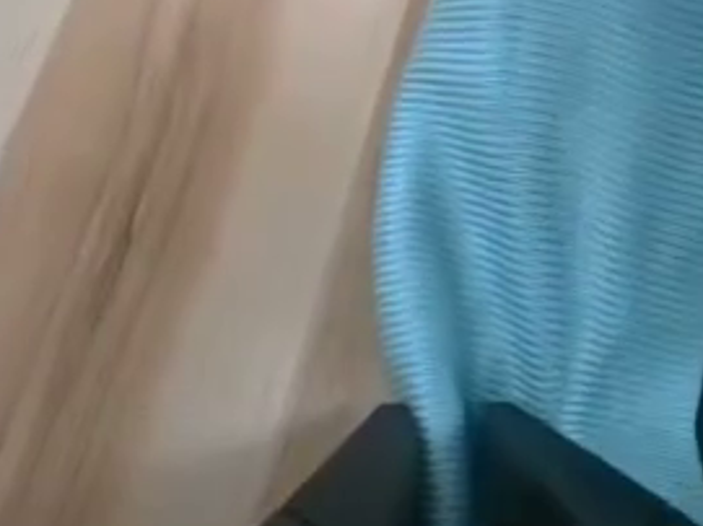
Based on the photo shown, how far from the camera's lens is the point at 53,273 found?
10.3 centimetres

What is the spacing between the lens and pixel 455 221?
0.11m

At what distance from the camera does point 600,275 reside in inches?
4.67

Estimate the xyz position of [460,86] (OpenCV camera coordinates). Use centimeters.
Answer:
(1.5, -2.5, 11.8)

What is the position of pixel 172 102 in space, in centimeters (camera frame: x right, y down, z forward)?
(-2.4, -2.1, 11.2)

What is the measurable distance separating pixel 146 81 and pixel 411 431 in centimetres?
5.7

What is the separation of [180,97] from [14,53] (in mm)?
21

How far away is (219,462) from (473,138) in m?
0.06

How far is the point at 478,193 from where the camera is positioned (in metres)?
0.12

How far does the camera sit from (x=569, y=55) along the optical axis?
4.94 inches

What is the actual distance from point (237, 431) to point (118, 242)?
2.8 cm

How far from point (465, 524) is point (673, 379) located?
0.04 meters

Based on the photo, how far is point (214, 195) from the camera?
111mm

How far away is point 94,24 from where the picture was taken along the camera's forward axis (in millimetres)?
111

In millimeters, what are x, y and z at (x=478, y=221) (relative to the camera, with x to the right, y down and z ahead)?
(17, -6, 115)

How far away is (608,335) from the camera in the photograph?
0.12 meters

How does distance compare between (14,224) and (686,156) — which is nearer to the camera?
(14,224)

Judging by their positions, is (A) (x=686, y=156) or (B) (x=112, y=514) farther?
(A) (x=686, y=156)

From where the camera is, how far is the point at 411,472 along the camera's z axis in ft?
0.29
